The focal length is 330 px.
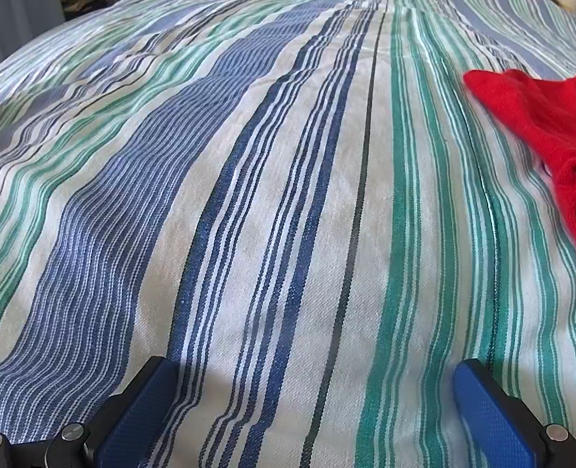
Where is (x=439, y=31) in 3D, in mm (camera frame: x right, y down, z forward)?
(192, -275, 347)

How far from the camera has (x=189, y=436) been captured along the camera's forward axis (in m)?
0.076

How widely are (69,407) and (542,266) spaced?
0.180 meters

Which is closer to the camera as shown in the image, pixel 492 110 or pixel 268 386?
pixel 268 386

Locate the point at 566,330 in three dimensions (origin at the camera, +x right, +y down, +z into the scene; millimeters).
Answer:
(102, 33, 86)

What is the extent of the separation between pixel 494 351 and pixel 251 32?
0.341 metres

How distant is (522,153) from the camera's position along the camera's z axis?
157 millimetres

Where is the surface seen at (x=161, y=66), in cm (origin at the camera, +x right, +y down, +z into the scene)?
(-11.6, -15.4, 25.8)

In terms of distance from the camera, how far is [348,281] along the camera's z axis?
0.102 meters

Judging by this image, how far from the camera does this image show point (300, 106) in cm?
17.6

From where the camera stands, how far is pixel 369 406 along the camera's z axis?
0.253ft

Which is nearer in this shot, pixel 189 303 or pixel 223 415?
pixel 223 415

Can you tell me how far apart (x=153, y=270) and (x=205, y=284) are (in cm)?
2.1

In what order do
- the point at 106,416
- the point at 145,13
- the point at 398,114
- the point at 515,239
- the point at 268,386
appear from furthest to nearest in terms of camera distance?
the point at 145,13 > the point at 398,114 > the point at 515,239 > the point at 268,386 > the point at 106,416

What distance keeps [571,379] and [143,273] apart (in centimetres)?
15.5

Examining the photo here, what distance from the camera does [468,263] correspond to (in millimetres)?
106

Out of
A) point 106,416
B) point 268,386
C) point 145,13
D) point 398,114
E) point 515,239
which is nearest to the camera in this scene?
point 106,416

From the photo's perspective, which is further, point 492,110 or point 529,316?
point 492,110

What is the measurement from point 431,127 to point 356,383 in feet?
0.472

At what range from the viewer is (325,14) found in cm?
35.4

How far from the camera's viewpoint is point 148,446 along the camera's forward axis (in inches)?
2.77

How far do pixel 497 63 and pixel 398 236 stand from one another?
12.38 inches

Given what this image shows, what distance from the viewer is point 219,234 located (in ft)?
0.382
